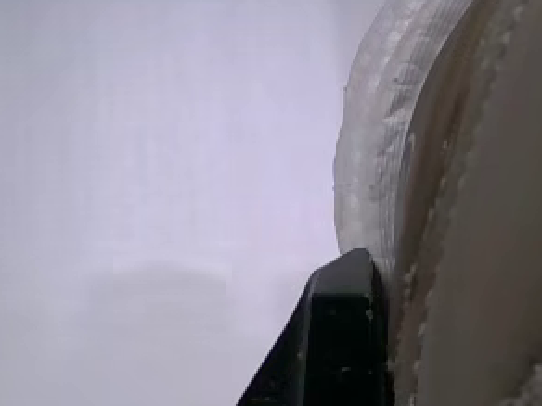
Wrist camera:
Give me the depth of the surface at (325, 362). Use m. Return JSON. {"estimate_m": 0.071}
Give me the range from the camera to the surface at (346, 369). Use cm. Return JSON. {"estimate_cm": 7.0}
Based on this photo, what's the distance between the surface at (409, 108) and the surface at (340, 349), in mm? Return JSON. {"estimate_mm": 42}
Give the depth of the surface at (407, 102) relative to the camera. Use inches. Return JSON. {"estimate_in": 4.1}
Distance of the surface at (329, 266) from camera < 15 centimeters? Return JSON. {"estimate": true}
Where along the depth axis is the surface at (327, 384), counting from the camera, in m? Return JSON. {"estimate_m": 0.069}
